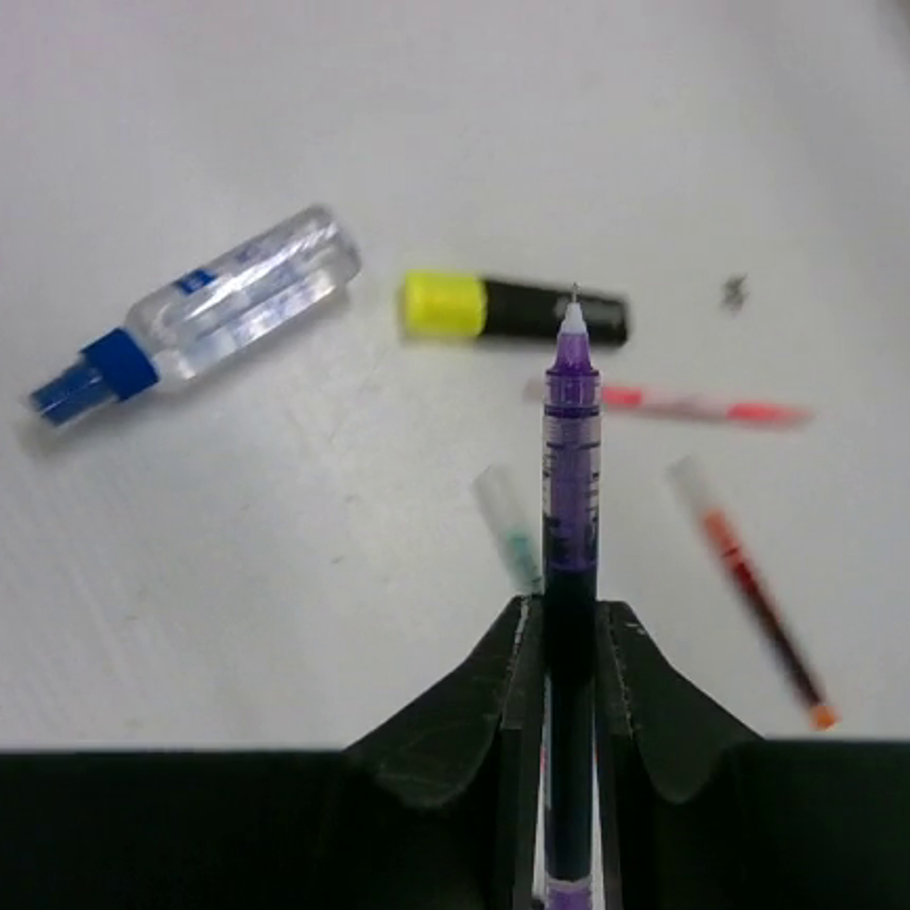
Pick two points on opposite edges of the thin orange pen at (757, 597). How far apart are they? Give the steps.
Actual span ≈ 14.0 cm
Opposite edges: (679, 463), (832, 724)
Span in the image = √((832 - 679)² + (724 - 463)²) = 303 px
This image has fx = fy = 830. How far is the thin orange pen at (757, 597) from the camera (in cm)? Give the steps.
Depth = focal length · actual span / span in the image = 830 · 14.0 / 303 = 38.3 cm
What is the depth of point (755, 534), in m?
0.396
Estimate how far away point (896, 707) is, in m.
0.403
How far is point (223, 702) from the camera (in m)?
0.290
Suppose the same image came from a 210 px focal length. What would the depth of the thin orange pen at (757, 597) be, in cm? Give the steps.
Depth = focal length · actual span / span in the image = 210 · 14.0 / 303 = 9.7 cm
